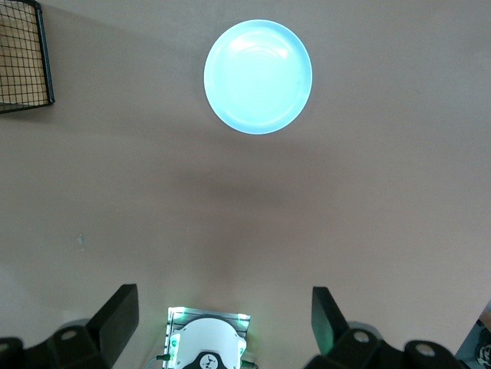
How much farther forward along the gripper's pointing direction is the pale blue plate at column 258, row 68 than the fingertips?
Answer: Approximately 378 mm.
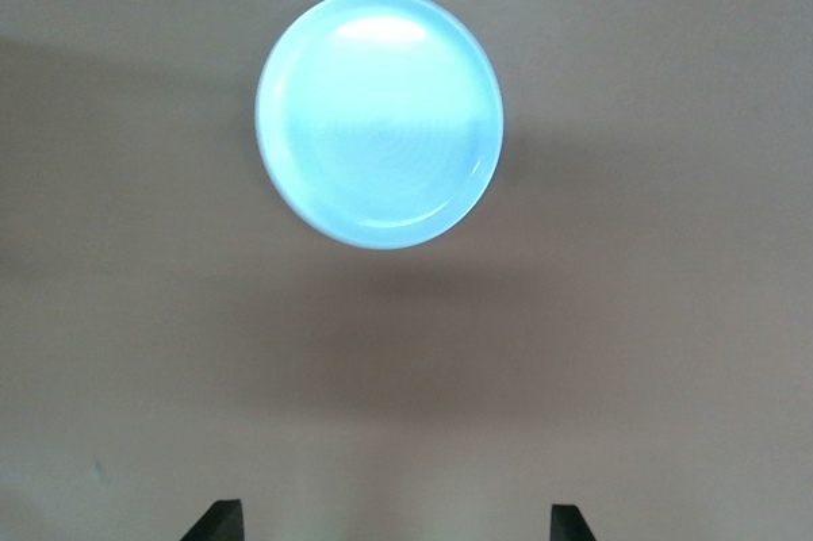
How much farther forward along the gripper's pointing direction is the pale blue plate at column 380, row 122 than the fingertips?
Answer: Approximately 269 mm.
